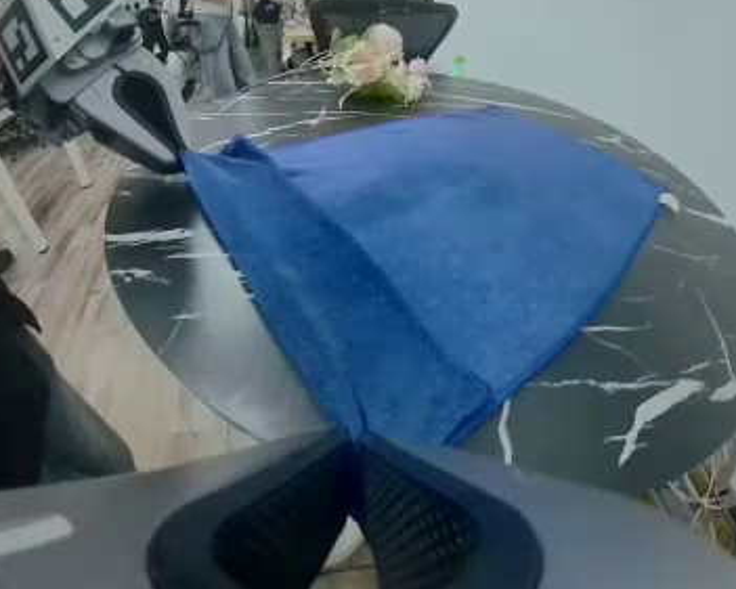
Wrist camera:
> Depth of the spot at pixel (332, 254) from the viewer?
Estimated at 18.2 cm.
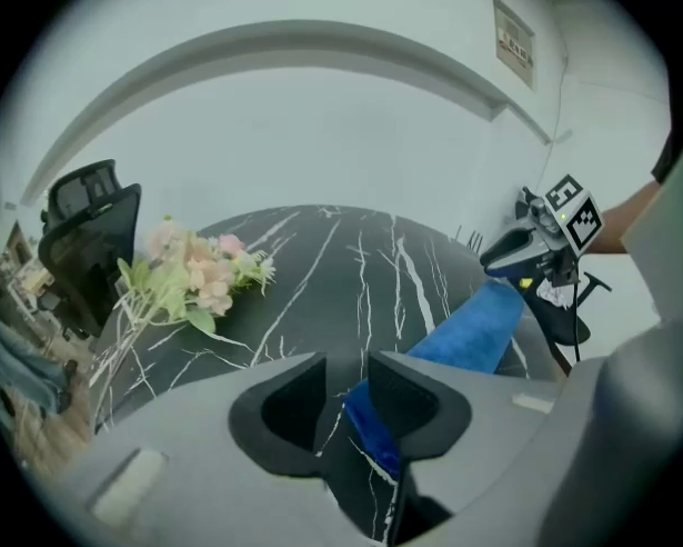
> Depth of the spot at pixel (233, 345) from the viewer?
Estimated at 15.6 cm.
